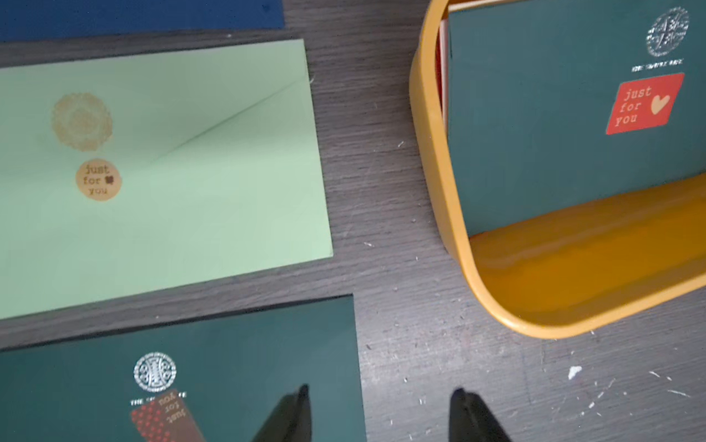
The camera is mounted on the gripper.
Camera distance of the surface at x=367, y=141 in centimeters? Somewhere near 20.6cm.
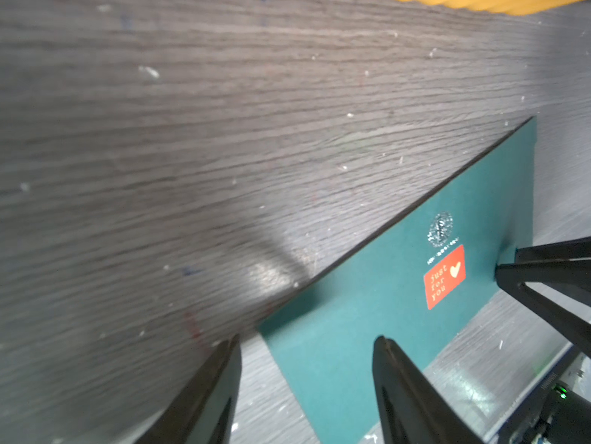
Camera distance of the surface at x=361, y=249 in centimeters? Somewhere near 11.7cm.
